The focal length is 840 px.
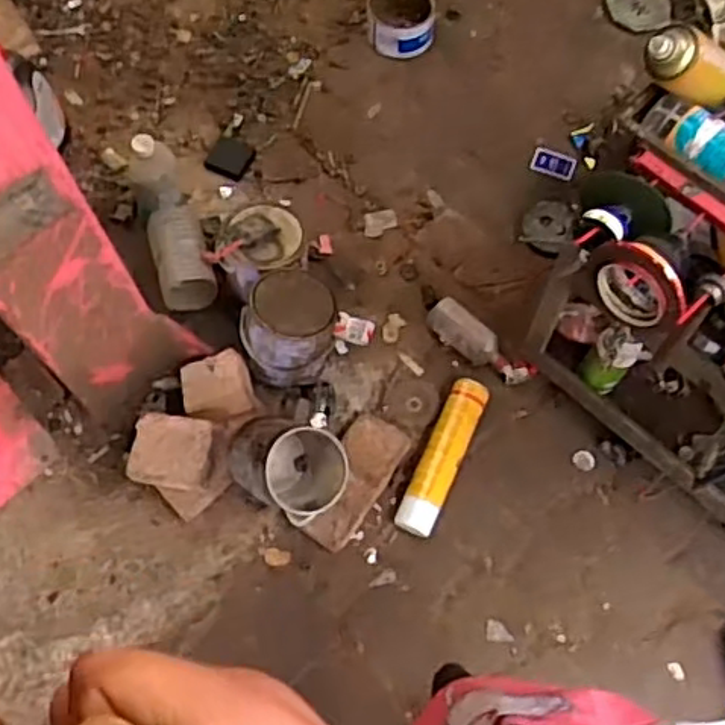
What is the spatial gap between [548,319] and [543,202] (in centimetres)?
43.4

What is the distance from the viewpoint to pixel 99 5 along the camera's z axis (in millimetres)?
1918

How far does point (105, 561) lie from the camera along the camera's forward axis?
146.1cm

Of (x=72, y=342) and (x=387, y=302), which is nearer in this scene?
(x=72, y=342)

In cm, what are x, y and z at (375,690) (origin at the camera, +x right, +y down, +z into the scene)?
(2.1, 52.9, 140.1)

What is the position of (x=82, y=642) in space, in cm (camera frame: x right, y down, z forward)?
(-45.7, 45.5, 141.5)

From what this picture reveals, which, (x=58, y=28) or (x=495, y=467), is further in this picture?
(x=58, y=28)

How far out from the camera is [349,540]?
145.4 cm

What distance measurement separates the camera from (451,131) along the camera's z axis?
5.839ft

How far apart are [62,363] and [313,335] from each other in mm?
403

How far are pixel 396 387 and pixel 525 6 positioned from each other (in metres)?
0.94

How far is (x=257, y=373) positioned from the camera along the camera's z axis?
5.028 ft

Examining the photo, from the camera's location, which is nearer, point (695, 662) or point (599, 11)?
point (695, 662)

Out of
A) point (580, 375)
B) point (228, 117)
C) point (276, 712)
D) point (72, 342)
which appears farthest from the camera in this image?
point (228, 117)

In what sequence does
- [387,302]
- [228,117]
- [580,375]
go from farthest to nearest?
[228,117]
[387,302]
[580,375]

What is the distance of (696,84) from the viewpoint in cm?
83.9

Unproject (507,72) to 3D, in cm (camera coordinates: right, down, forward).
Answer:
(31.7, -63.5, 180.2)

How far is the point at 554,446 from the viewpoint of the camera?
1499 millimetres

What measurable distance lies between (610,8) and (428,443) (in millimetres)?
1070

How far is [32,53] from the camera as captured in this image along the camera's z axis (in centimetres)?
185.3

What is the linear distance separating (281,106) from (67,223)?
0.84 metres

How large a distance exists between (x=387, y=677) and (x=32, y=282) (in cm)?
83.5

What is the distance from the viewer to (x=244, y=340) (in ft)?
4.82
